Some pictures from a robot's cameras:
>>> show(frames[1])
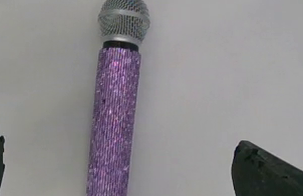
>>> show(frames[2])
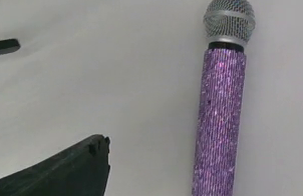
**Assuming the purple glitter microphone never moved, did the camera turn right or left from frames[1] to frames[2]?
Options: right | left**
left

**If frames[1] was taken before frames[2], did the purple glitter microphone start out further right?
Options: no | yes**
no

